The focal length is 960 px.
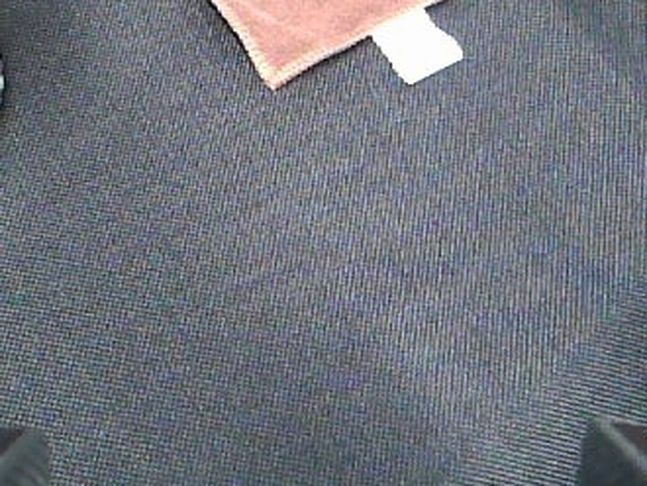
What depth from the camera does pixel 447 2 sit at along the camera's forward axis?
415 millimetres

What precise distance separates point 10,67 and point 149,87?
0.059m

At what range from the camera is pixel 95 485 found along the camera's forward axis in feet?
1.089

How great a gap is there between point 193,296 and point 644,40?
0.707ft

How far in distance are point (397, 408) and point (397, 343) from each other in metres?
0.024

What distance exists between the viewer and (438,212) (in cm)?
37.4

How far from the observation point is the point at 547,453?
338 millimetres

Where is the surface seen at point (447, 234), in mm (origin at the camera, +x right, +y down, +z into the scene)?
(48, -3, 371)

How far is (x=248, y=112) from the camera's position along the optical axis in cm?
39.2

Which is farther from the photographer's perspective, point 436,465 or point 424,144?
point 424,144

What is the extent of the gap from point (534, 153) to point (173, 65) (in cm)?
15.2

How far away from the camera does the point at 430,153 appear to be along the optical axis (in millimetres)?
385

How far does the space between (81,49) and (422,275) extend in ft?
0.564

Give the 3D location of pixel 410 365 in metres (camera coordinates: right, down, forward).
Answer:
(0.032, 0.044, 0.350)

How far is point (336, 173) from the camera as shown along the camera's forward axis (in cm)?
38.1

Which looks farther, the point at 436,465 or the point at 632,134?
the point at 632,134

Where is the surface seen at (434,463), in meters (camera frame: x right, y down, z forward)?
(0.038, 0.076, 0.336)

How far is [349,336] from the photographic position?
1.163 ft

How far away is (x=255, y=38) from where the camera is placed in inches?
15.86

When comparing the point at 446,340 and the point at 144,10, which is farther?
the point at 144,10
